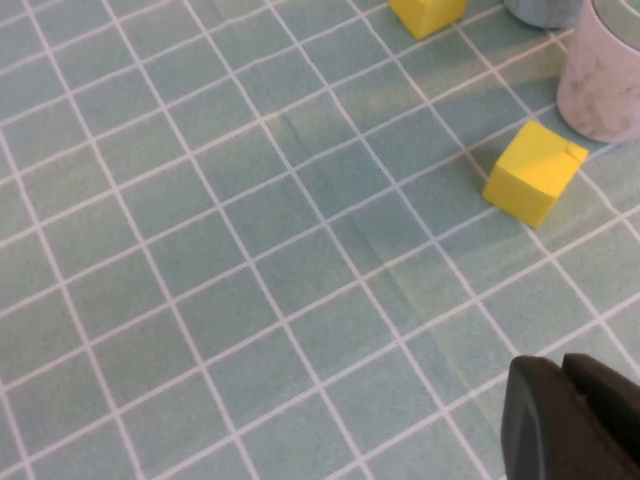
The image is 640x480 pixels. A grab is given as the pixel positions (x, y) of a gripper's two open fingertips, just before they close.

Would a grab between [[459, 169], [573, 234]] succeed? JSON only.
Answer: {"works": true}

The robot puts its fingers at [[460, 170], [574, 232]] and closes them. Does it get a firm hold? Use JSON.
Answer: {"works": true}

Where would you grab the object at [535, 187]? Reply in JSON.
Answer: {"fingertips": [[481, 158], [574, 211]]}

